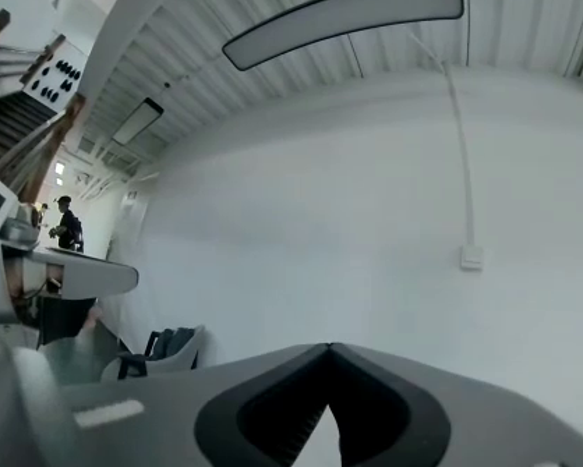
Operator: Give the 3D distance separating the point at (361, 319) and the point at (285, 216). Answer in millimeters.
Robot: approx. 636 millimeters
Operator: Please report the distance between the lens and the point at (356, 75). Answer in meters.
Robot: approx. 1.179 meters
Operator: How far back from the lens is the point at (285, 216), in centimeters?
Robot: approx. 111.1 centimeters
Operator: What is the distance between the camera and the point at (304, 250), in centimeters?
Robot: approx. 98.6 centimeters
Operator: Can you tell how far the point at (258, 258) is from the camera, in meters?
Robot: approx. 1.118 meters
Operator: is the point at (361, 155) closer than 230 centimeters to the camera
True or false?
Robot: true
